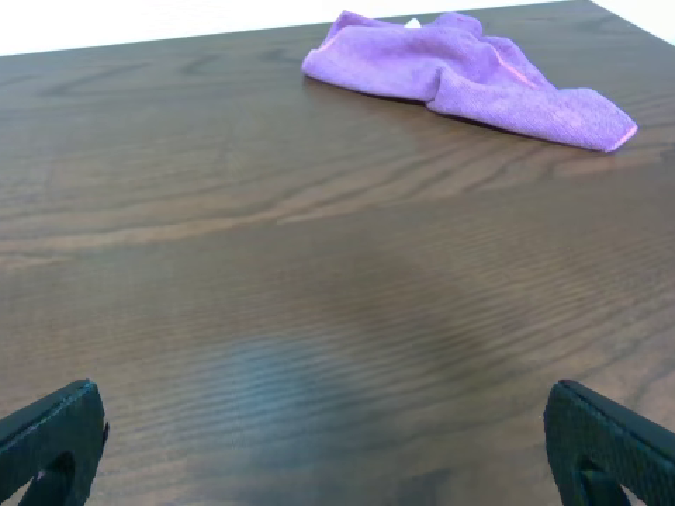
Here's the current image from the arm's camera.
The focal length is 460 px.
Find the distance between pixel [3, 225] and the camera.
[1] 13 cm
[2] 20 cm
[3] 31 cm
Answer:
[3] 31 cm
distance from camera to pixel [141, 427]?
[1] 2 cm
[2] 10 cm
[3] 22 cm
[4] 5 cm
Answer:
[3] 22 cm
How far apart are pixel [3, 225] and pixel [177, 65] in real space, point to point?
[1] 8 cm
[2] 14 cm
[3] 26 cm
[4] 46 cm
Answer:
[3] 26 cm
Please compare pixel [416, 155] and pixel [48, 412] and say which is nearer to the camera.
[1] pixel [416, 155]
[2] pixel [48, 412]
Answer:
[2] pixel [48, 412]
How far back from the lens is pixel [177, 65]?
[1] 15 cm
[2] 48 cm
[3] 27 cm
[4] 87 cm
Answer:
[2] 48 cm
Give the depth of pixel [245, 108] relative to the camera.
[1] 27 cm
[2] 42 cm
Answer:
[2] 42 cm
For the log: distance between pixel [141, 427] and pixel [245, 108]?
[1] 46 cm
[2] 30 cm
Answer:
[2] 30 cm
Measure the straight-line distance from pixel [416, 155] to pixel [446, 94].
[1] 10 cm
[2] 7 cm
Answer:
[2] 7 cm
